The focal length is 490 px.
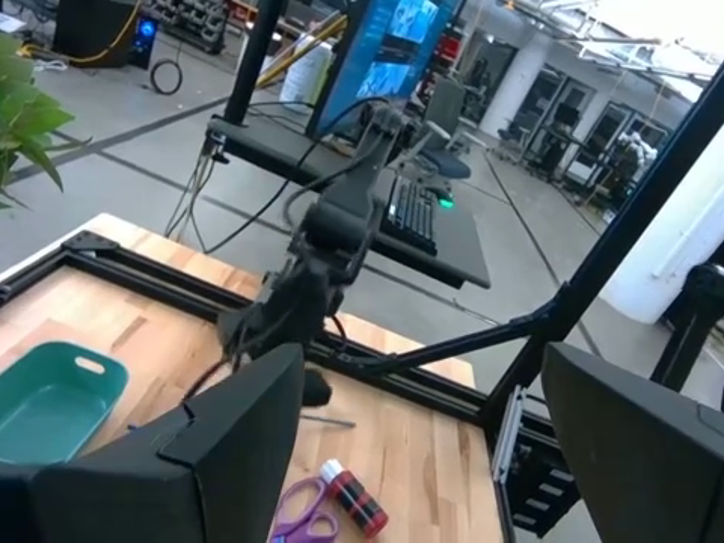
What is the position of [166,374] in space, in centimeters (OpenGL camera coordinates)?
(-25.8, -13.7, -65.5)

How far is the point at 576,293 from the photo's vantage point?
70.0 centimetres

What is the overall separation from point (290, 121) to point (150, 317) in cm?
82.4

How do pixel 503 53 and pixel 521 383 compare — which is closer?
pixel 521 383

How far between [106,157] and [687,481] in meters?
3.38

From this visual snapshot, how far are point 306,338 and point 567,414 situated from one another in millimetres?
426

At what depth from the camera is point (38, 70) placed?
365.8 cm

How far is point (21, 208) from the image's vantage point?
2238 mm

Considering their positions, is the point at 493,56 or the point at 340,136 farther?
the point at 493,56

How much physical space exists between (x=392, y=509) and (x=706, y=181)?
13.661 ft

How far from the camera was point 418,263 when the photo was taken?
47.90 inches

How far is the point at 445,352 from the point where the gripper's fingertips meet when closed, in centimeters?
67.9

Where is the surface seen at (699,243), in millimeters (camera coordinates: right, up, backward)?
(2752, 228, -3854)

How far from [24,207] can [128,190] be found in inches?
26.82

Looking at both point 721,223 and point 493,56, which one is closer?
point 721,223

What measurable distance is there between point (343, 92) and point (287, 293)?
2.321ft

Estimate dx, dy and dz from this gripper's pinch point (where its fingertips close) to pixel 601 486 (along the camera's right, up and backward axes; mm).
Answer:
(27, -17, 27)

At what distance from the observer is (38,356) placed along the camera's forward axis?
54.0 cm

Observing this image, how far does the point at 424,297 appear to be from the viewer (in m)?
3.03

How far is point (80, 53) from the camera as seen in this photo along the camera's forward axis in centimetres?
416.3

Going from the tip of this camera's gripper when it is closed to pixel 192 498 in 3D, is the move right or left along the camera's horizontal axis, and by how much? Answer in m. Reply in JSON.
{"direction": "left", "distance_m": 0.034}

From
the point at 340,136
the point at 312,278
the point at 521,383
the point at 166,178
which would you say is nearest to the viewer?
the point at 312,278

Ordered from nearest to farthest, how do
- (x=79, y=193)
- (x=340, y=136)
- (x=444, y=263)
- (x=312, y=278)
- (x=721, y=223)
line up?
(x=312, y=278) < (x=444, y=263) < (x=340, y=136) < (x=79, y=193) < (x=721, y=223)

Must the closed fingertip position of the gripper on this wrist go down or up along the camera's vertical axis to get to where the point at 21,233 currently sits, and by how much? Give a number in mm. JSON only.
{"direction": "up", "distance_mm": 183}

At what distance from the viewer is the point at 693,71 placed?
4377mm

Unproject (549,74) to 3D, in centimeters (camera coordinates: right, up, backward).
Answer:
(187.4, 196.3, -480.0)

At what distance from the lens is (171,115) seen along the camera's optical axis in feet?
13.09
